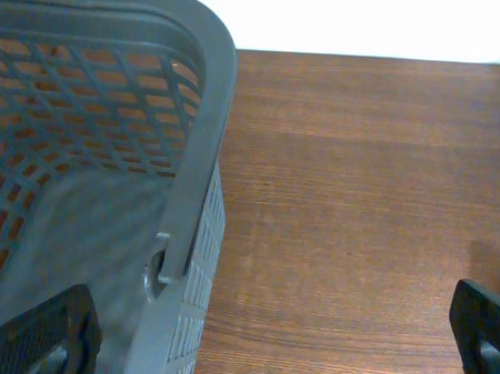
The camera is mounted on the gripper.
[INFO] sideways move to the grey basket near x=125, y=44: left by 103 mm
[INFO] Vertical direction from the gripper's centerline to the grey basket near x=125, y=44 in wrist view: up
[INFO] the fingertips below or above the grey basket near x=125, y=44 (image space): below
